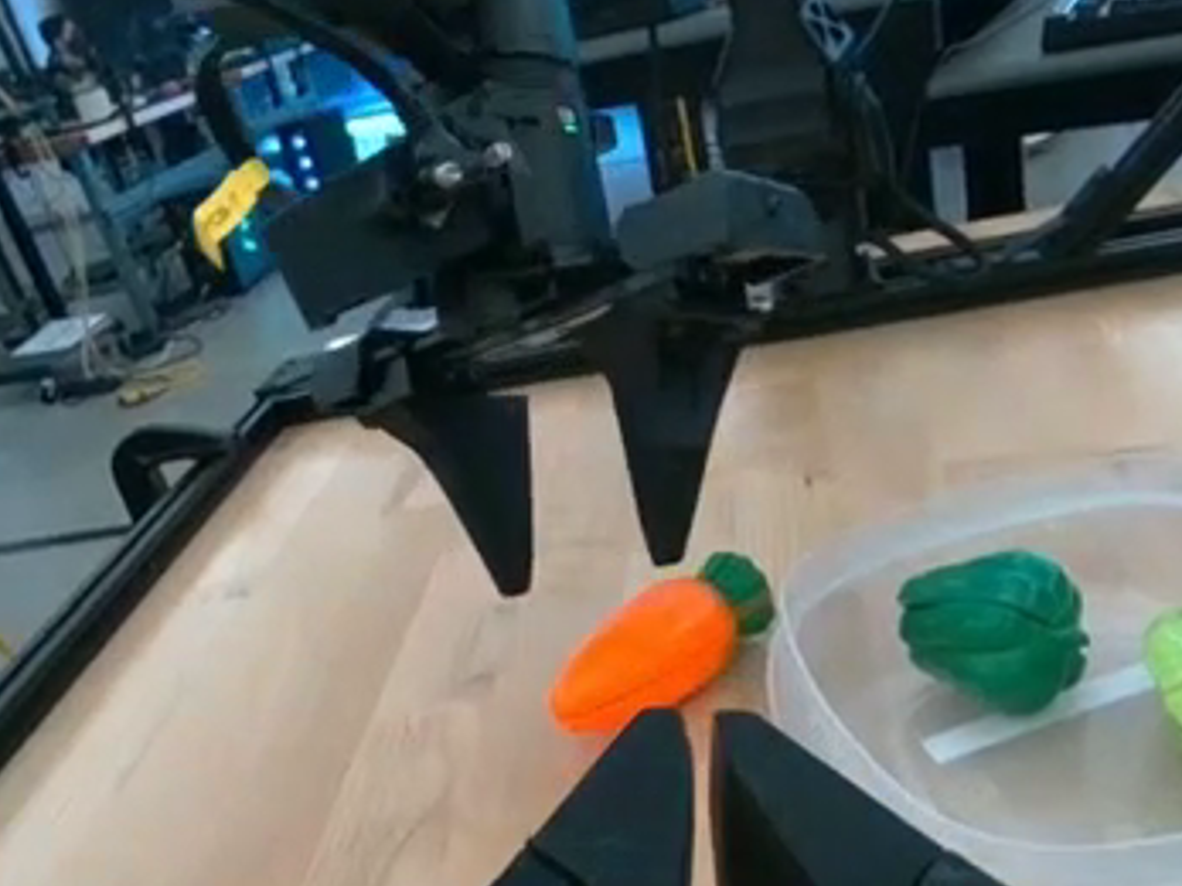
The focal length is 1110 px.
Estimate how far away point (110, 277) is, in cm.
382.3
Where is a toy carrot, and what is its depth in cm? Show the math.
Location: (659, 649)
Edge pixels: (560, 724), (761, 573)
Span in pixels = √((761 - 560)² + (724 - 573)²) = 251 px
Physical span ≈ 9.2 cm
Distance = focal length × physical span / span in pixels = 1110 × 9.2 / 251 = 40.7 cm
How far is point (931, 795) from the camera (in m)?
0.328
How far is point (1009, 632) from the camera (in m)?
0.327
